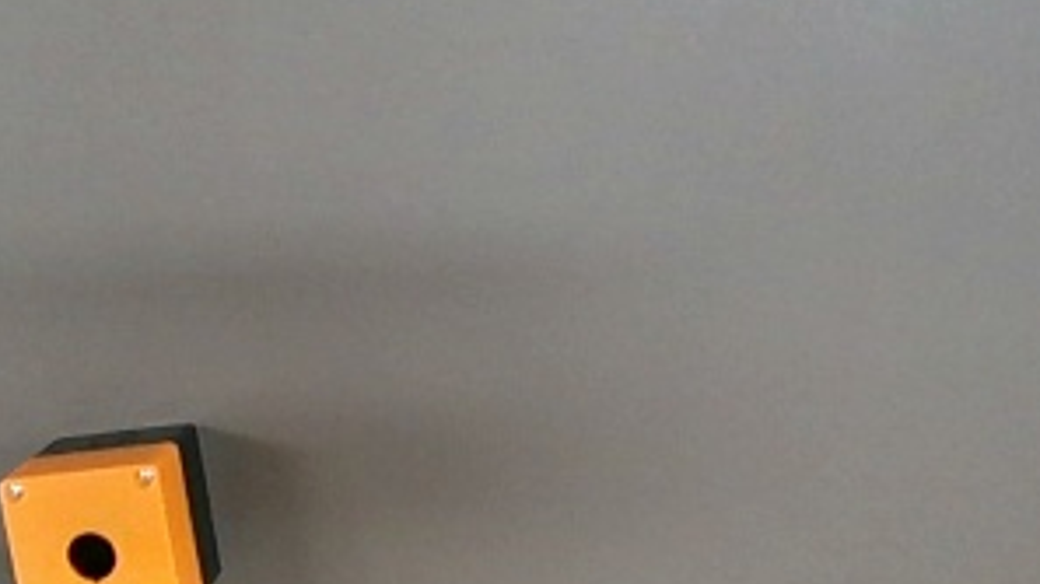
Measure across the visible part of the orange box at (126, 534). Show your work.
True size ≈ 8.6 cm
Opposite edges: (11, 553), (208, 521)
Size in the image = √((208 - 11)² + (553 - 521)²) = 200 px
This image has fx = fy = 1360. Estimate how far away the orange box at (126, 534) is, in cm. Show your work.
Depth = focal length · true size / size in the image = 1360 · 8.6 / 200 = 58.5 cm
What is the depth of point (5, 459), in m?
0.652
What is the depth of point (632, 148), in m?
0.621
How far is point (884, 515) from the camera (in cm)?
64.4
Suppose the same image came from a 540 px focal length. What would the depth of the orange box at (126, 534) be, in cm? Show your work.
Depth = focal length · true size / size in the image = 540 · 8.6 / 200 = 23.2 cm
